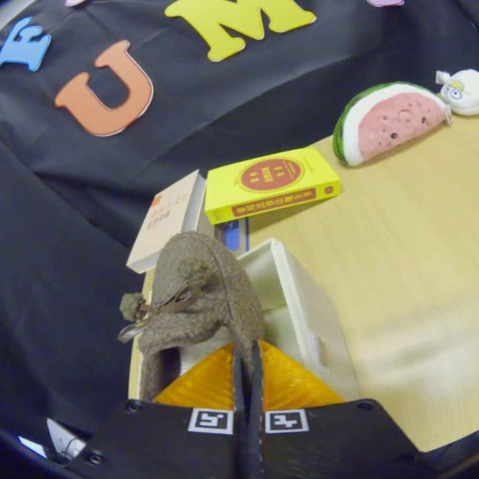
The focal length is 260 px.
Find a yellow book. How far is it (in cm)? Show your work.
Pixel: (286, 179)
Edge pixels: (205, 198), (332, 168)
Size in the image = sqrt((332 - 205)**2 + (198 - 168)**2) = 130 px
True size ~ 26.9 cm
Depth = focal length * true size / size in the image = 260 * 26.9 / 130 = 53.8 cm
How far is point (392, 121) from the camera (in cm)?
42.4
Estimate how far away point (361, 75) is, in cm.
59.8
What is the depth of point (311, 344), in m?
0.17
